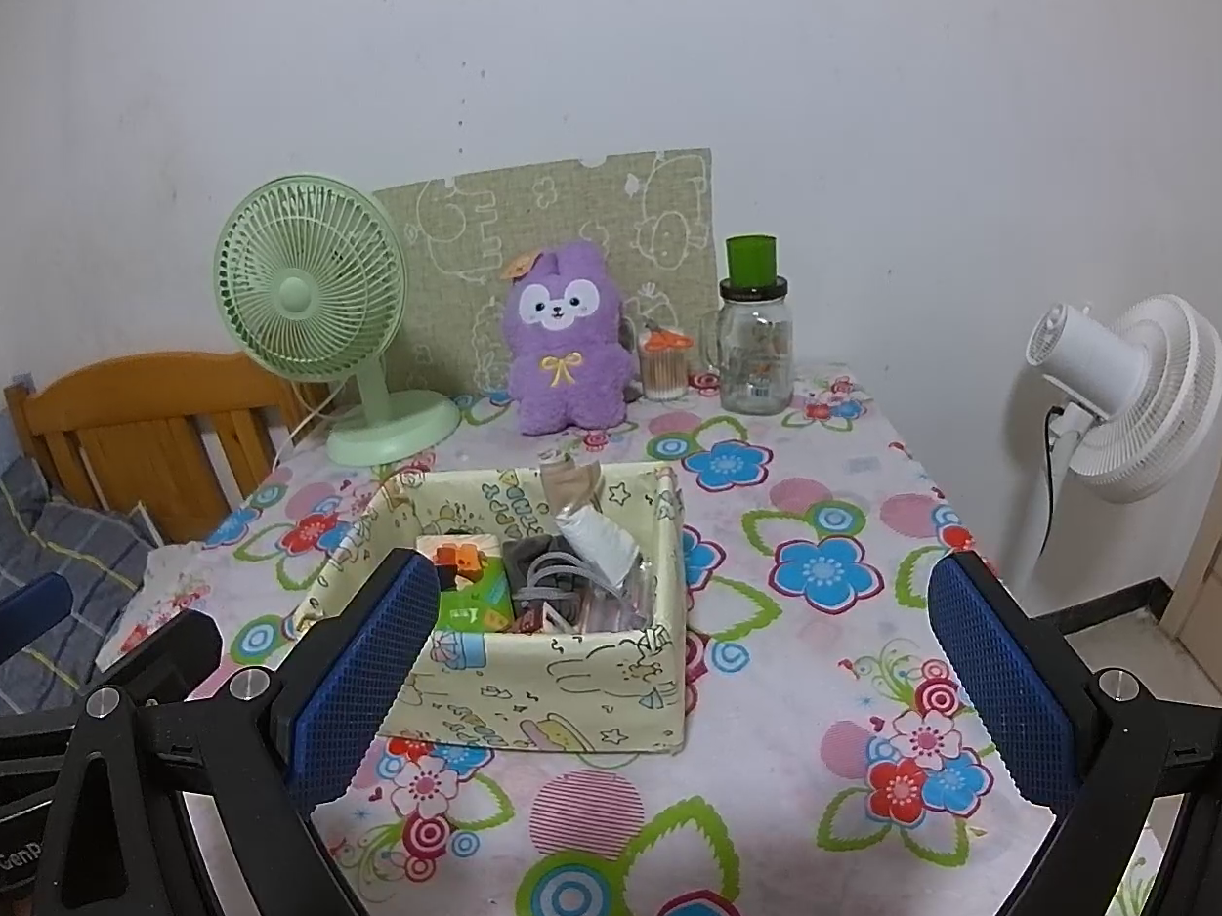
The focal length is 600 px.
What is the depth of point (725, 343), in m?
0.65
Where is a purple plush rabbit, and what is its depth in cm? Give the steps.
Position in the image: (569, 374)
Edge pixels: (507, 341), (619, 332)
Size in the image = √((619 - 507)² + (341 - 332)²) = 112 px
Actual size ≈ 12.8 cm
Depth = focal length · actual size / size in the image = 600 · 12.8 / 112 = 68.6 cm
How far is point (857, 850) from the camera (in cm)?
21.4
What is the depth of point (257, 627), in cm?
36.3
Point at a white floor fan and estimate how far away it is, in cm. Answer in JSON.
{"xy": [1139, 383], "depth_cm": 60.2}
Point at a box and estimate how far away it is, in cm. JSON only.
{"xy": [586, 691], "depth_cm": 25.5}
